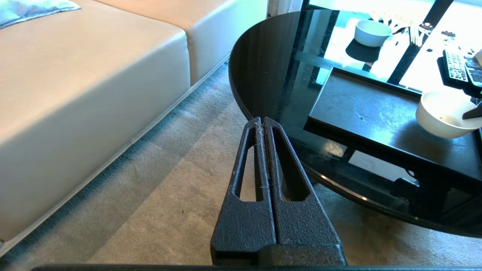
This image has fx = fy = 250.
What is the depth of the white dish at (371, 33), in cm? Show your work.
Physical size ≈ 10.5 cm
Endpoints: (355, 30), (387, 37)
Size in pixels = sqrt((387 - 355)^2 + (37 - 30)^2) = 33 px
Distance = focal length * physical size / size in pixels = 250 * 10.5 / 33 = 79.5 cm
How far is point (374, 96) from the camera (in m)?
0.63
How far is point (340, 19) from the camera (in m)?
1.00
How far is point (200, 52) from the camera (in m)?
1.06
